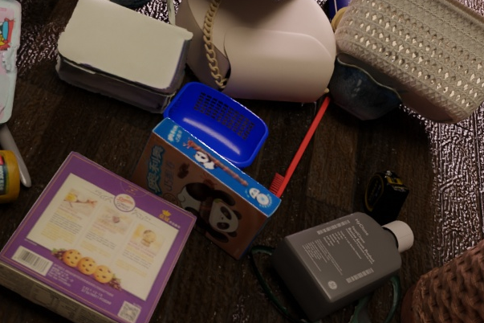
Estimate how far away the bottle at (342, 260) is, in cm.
81.1
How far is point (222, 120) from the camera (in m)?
0.83
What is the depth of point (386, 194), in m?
0.88
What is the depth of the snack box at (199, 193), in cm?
78.7
